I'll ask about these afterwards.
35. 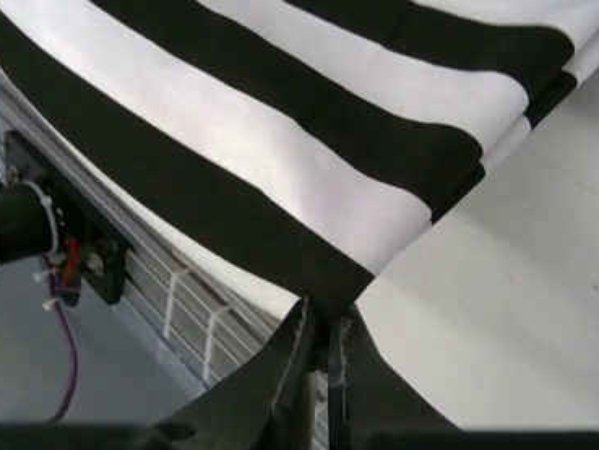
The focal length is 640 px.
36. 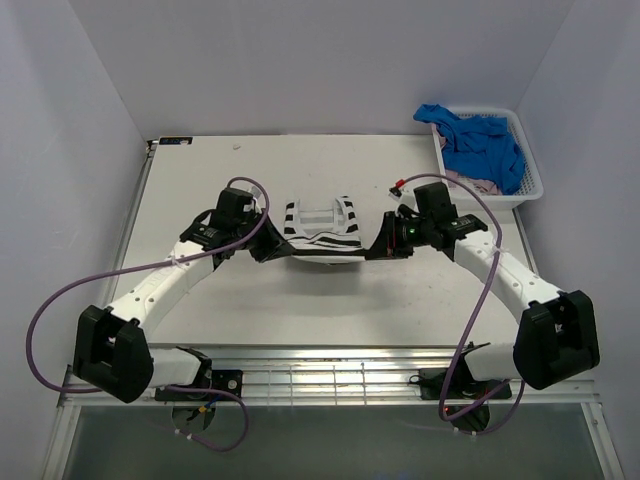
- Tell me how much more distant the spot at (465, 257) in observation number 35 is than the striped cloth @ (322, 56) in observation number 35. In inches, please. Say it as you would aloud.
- four inches
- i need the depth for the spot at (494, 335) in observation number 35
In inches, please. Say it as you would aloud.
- eleven inches
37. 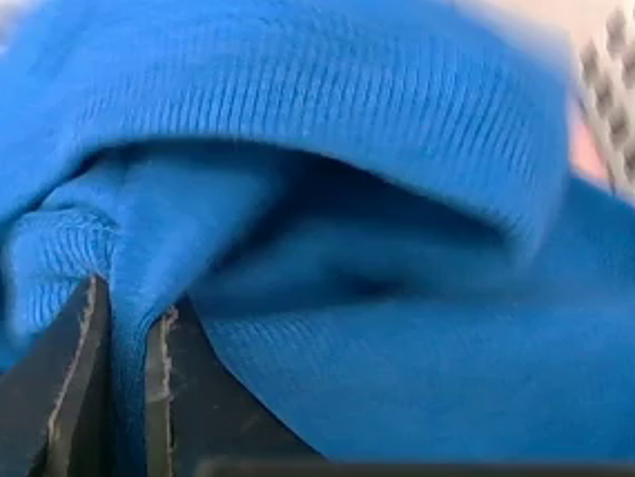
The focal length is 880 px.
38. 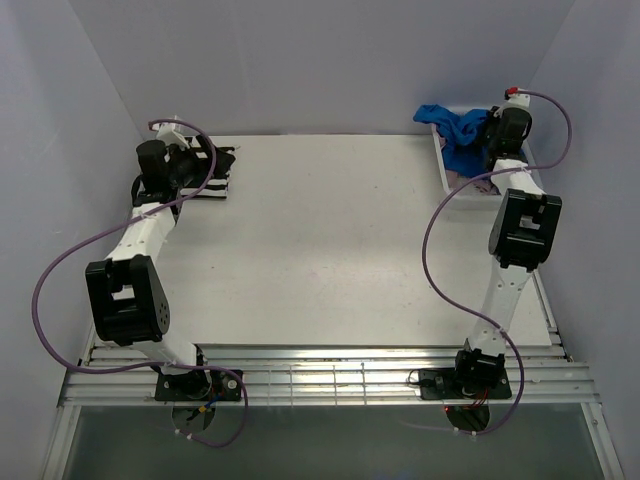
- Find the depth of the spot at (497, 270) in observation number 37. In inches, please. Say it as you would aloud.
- six inches
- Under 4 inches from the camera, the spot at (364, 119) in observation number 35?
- no
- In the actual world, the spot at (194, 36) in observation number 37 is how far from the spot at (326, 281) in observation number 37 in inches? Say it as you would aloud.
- two inches
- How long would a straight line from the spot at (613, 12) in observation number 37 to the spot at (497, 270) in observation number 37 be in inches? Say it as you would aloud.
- five inches
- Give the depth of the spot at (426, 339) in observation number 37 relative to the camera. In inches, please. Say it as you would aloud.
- six inches
